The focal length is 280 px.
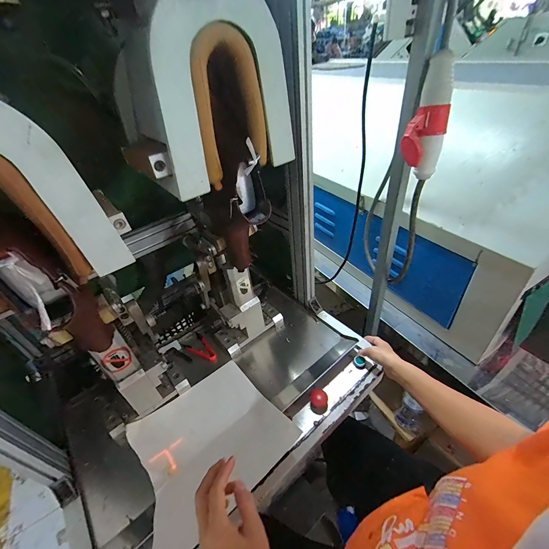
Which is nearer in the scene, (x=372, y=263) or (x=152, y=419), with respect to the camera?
(x=152, y=419)

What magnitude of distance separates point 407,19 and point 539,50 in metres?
1.663

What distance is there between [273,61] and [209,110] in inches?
4.41

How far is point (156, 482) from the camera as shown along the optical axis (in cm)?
53.7

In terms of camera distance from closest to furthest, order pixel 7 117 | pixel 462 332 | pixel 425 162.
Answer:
pixel 7 117 → pixel 425 162 → pixel 462 332

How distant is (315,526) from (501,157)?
0.899 meters

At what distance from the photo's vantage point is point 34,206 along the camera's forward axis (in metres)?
0.289

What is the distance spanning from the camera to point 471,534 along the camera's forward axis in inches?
9.85

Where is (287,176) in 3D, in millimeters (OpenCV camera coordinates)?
(28, -217, 630)

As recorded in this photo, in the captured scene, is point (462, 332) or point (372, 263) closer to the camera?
point (462, 332)

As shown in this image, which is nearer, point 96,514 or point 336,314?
point 96,514

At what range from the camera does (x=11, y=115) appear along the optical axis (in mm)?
251

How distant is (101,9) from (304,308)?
710 mm

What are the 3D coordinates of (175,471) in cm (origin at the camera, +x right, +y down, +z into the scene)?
(-18.9, 37.7, 54.7)

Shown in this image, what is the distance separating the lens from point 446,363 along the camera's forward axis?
81.5cm

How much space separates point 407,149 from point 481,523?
0.541 metres

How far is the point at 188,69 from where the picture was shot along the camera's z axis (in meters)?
0.316

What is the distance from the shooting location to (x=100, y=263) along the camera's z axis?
0.350 metres

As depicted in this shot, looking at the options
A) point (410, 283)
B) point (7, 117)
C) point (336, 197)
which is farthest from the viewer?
point (336, 197)

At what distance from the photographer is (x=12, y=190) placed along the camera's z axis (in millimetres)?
275

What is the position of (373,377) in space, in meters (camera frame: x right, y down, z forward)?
(0.230, 0.240, 0.665)

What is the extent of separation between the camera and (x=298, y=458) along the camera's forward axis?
1.844ft

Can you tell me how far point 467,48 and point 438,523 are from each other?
254.2 centimetres
